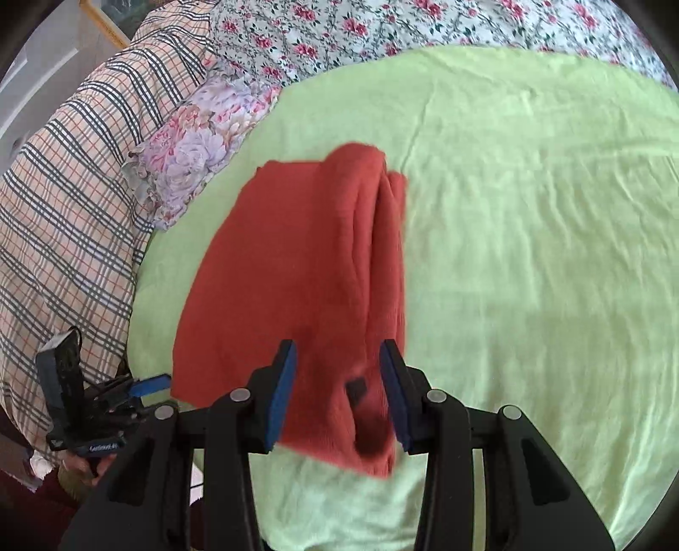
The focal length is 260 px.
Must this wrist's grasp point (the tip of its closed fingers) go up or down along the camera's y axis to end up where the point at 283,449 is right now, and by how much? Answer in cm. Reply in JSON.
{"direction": "down", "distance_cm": 9.2}

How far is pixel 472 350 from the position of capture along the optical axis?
146 mm

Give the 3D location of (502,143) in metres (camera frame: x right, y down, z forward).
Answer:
(0.172, -0.142, 0.203)

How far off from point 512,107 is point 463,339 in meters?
0.280

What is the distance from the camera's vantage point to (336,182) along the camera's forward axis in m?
0.208

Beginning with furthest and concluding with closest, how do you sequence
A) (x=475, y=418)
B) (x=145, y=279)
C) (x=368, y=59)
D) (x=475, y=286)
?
(x=145, y=279), (x=368, y=59), (x=475, y=286), (x=475, y=418)

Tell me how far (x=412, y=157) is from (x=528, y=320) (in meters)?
0.199

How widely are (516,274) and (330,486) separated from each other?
0.196 m

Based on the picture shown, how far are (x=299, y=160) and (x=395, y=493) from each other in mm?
401

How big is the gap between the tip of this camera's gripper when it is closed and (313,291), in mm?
65

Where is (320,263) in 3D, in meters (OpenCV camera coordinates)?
(-0.012, -0.012, 0.190)

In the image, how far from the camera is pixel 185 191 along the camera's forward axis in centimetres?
51.8

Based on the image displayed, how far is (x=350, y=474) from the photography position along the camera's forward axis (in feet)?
0.449

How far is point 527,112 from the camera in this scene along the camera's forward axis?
0.192 metres

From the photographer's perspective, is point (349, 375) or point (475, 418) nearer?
point (475, 418)

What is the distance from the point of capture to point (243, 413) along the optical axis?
0.070 metres

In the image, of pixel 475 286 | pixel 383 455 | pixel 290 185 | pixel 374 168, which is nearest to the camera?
pixel 383 455

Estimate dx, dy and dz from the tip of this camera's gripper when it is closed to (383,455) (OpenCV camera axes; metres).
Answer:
(0.027, 0.071, 0.000)

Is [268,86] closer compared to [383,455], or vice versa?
[383,455]

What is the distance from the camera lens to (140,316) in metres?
0.378

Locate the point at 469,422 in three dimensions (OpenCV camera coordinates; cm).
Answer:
(3.9, 4.2, 6.0)

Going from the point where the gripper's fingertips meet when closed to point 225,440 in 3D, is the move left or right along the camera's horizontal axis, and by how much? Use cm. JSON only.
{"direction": "left", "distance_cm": 3.1}

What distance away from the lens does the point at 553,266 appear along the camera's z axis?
0.137m

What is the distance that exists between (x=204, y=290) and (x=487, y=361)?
0.264 metres

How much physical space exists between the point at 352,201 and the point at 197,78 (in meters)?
0.664

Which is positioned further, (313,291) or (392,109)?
(392,109)

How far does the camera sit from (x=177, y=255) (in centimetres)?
40.7
